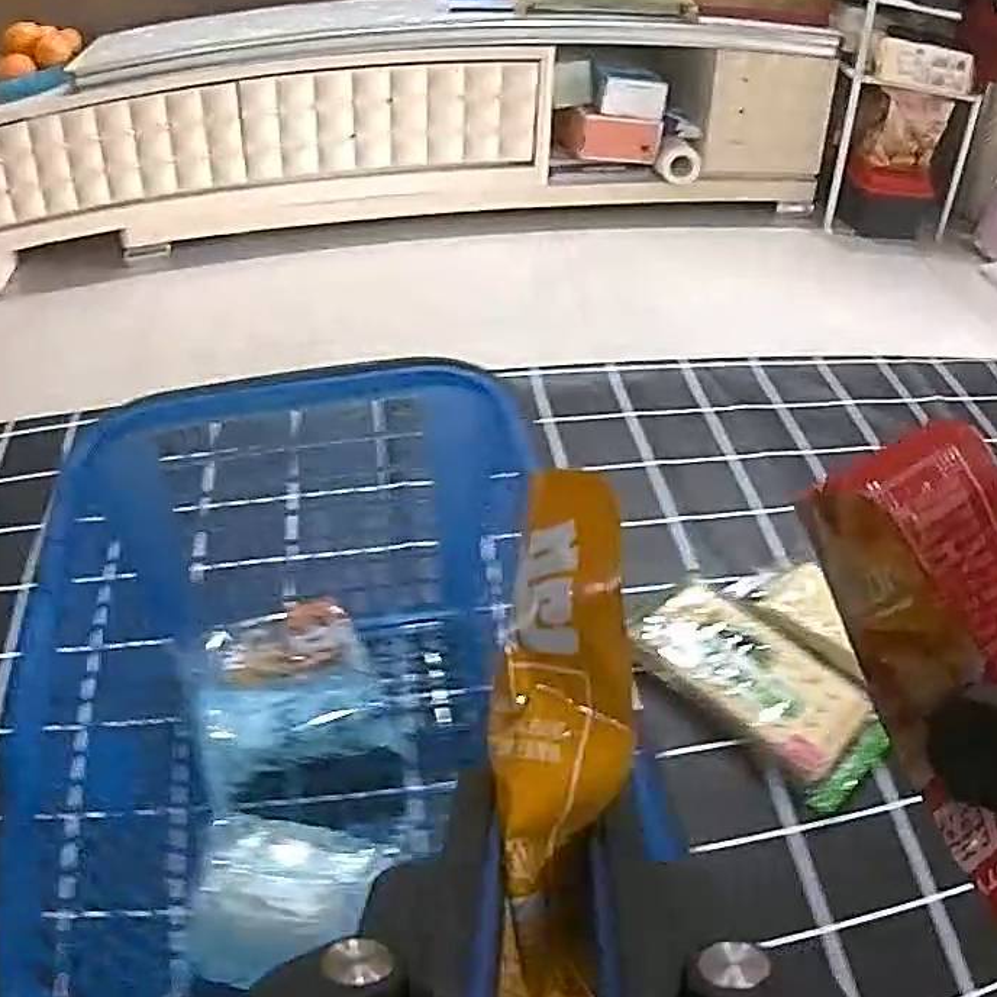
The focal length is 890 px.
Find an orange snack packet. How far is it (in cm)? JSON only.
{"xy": [558, 745], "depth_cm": 10.6}
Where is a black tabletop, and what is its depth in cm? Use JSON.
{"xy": [818, 442], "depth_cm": 52.8}
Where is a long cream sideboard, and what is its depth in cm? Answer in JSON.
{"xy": [381, 129], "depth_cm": 145.7}
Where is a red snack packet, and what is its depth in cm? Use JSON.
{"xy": [947, 600], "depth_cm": 12.1}
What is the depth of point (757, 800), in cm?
35.8
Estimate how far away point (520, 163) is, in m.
1.569
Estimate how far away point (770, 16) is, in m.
1.469
